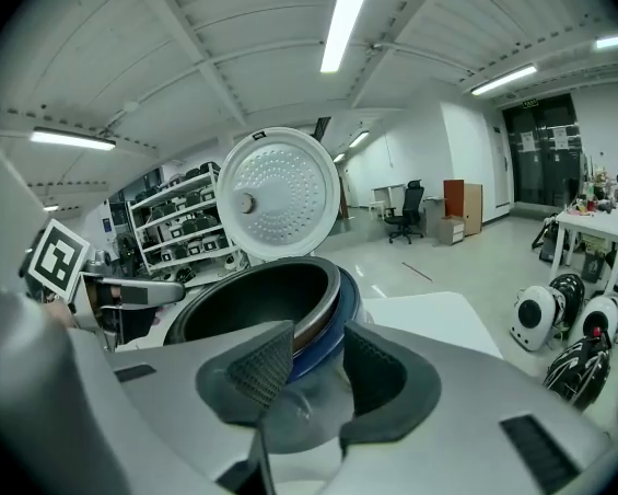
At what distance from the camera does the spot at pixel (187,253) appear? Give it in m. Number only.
2.639
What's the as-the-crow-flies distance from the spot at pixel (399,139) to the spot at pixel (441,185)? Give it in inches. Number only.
59.0
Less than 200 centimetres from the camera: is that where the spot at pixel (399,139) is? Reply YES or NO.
NO.
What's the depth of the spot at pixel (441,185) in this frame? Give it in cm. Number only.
233.1
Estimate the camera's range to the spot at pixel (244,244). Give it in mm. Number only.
349
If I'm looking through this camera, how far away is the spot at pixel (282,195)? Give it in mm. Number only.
317
